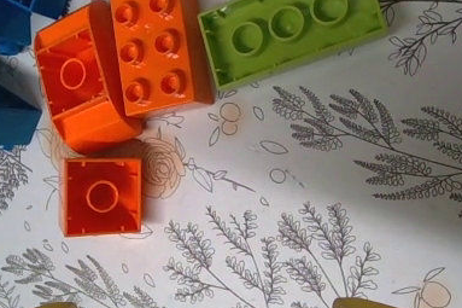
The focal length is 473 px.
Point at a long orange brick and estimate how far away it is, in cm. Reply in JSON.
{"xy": [157, 30], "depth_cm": 18.6}
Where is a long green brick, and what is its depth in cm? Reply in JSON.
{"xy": [293, 17], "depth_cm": 17.4}
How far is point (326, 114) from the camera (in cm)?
17.9
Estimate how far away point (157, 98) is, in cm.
18.5
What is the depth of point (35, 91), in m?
0.235
